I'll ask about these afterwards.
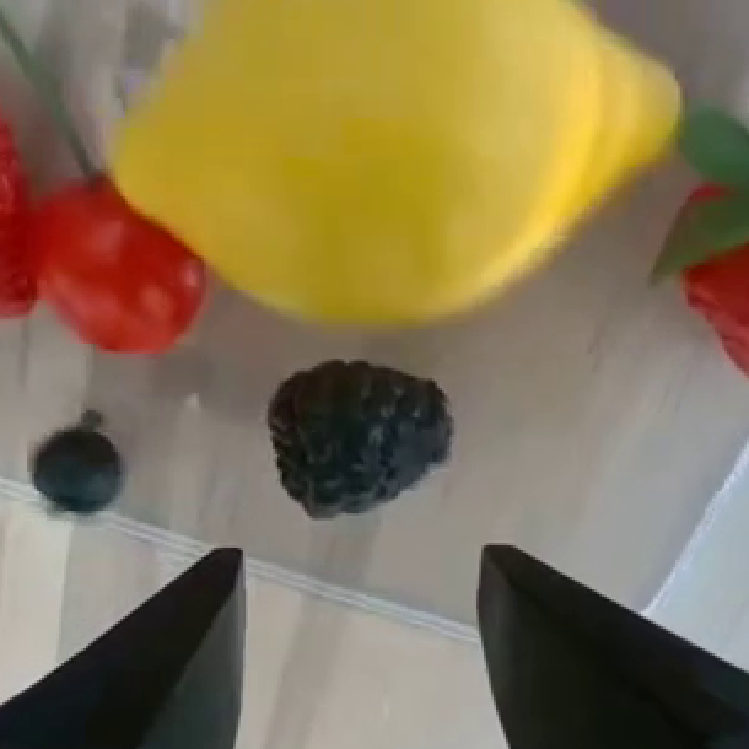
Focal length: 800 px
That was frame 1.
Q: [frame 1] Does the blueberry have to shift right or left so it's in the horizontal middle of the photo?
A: right
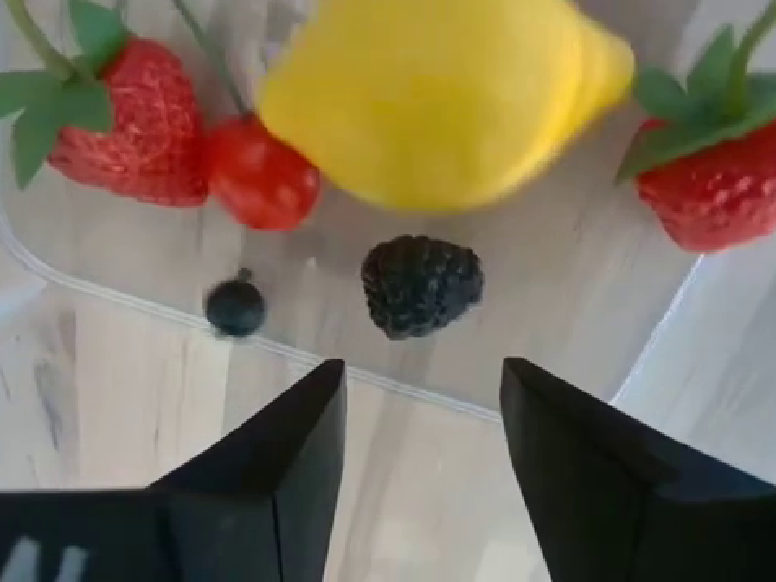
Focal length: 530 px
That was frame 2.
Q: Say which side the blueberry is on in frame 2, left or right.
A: left
